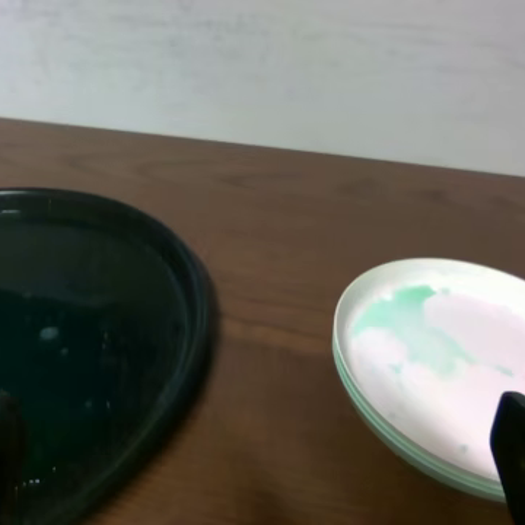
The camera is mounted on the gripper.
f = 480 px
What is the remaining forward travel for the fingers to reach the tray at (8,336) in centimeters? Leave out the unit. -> 20.0
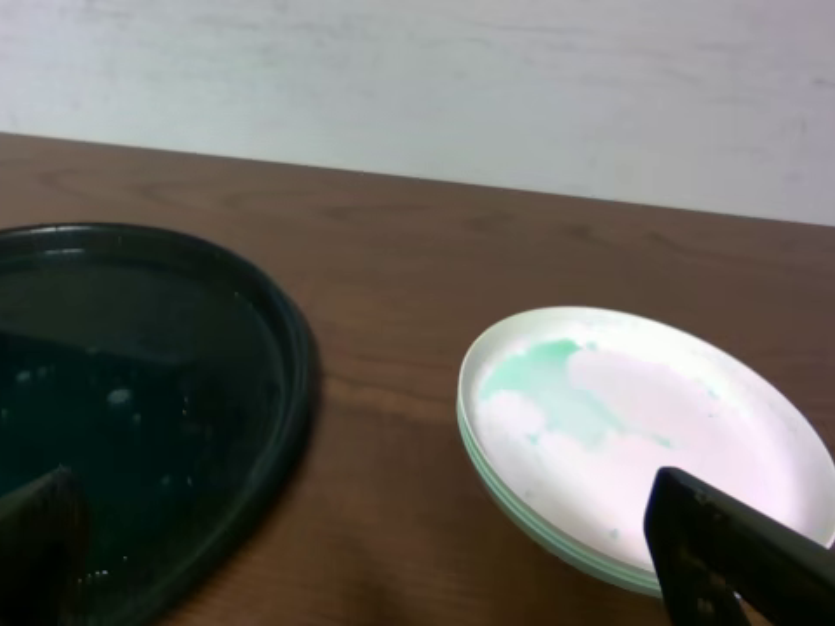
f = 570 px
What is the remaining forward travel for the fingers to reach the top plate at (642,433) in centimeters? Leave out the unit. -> 18.7
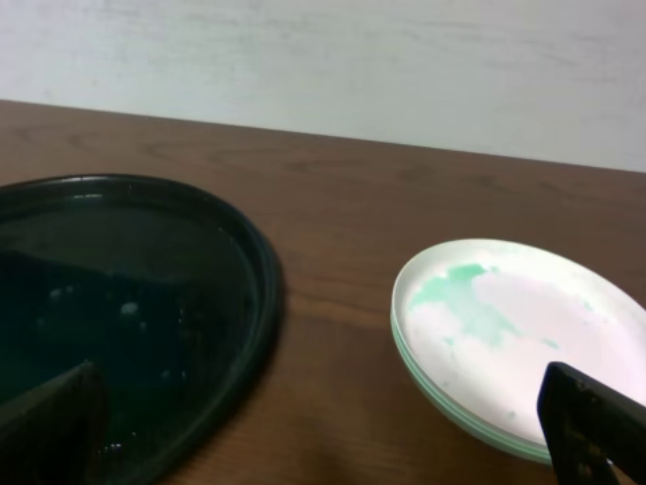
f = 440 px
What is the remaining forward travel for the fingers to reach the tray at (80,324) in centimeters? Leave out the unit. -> 18.7
